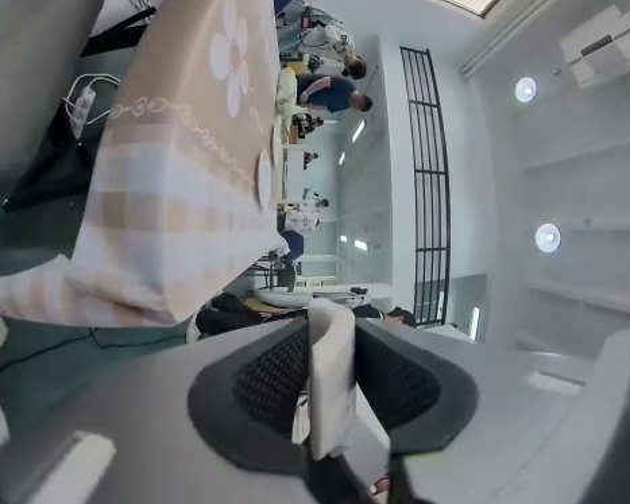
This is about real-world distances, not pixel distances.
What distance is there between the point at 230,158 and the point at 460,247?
14.630 feet

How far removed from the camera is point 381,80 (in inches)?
122.63

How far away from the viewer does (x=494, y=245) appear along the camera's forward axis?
347.3 cm

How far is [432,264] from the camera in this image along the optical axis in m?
3.533

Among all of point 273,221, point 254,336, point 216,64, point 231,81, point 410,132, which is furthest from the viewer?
point 410,132

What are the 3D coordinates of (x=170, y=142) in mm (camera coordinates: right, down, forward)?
(-121, -85, 135)

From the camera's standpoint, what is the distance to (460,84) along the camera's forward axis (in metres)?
3.026

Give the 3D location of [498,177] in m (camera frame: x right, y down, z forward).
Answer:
(3.909, -1.484, 3.154)

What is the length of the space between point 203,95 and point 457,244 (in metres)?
4.476

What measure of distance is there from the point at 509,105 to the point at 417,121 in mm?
2224

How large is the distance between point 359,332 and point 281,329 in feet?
0.129

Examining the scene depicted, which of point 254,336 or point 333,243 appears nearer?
point 254,336

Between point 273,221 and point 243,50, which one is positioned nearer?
point 243,50

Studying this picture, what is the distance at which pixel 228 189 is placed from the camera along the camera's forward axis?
0.281 m

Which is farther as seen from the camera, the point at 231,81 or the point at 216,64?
the point at 231,81

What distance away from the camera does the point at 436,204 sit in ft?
11.103

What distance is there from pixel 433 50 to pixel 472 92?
138.3 centimetres

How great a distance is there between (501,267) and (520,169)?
2.092 meters

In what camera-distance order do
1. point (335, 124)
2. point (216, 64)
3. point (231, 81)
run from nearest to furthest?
point (216, 64), point (231, 81), point (335, 124)

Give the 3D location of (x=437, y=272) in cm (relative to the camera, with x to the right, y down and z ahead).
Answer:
(235.4, 46.4, 355.8)

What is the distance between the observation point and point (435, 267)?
3.542 metres

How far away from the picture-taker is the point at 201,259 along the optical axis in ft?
0.684

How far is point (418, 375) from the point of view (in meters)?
0.062
